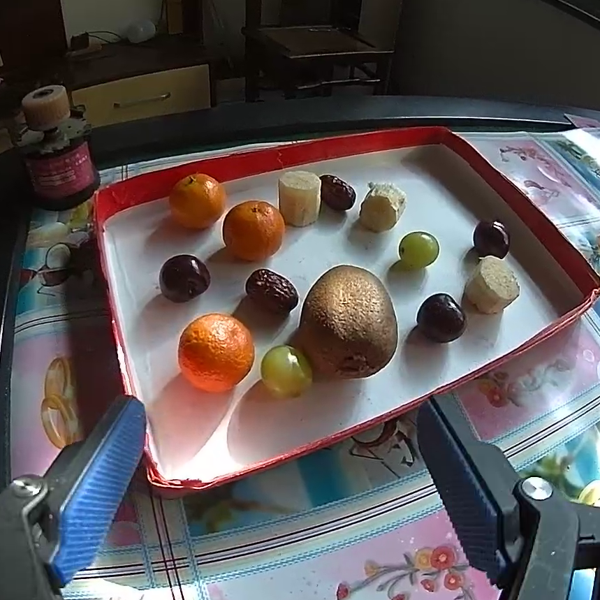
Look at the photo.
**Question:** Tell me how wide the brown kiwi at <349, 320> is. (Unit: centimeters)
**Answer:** 4.7

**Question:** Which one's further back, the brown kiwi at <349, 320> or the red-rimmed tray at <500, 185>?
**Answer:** red-rimmed tray

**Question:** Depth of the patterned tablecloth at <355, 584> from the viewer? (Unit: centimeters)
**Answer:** 15.1

